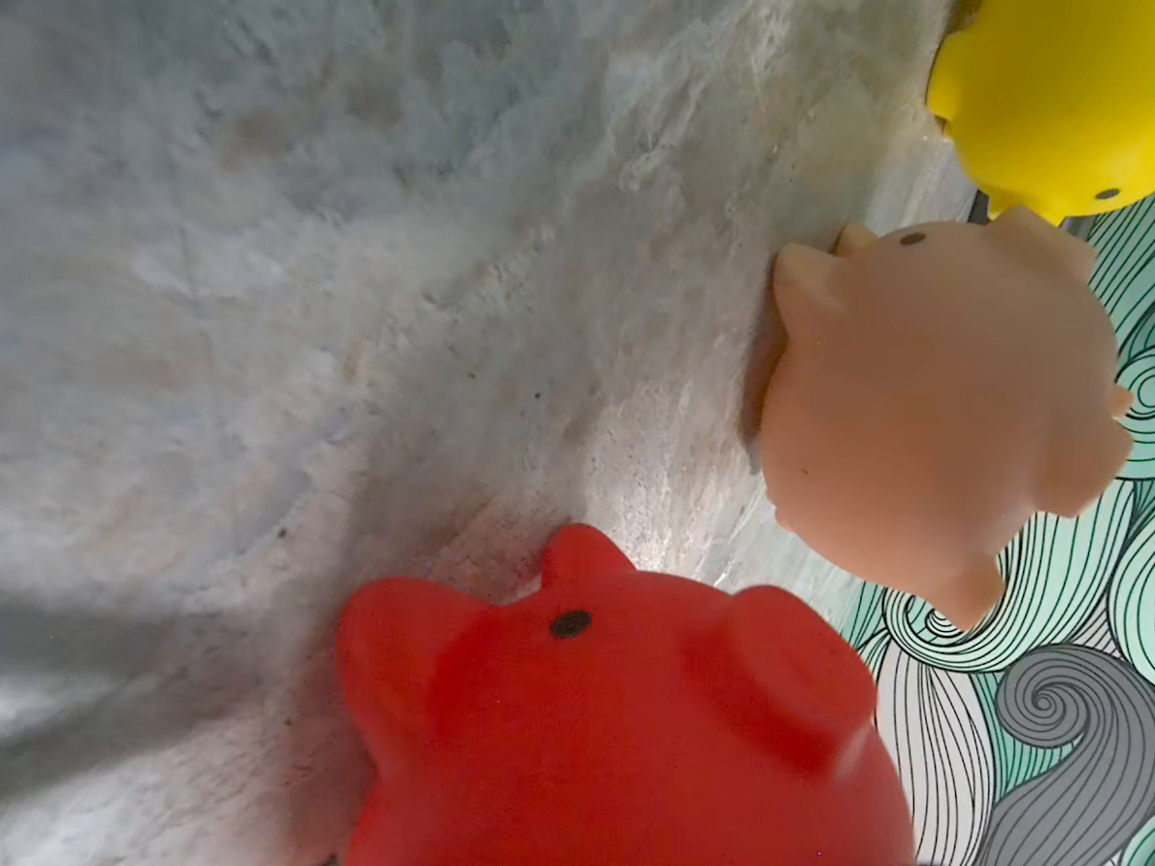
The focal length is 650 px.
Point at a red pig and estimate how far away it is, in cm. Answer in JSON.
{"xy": [634, 846], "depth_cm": 8.9}
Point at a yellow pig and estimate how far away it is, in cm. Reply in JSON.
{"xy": [1093, 85], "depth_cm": 23.2}
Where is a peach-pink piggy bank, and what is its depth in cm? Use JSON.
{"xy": [944, 397], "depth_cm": 18.9}
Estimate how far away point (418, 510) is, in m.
0.122
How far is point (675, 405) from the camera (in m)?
0.191
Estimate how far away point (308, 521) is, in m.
0.103
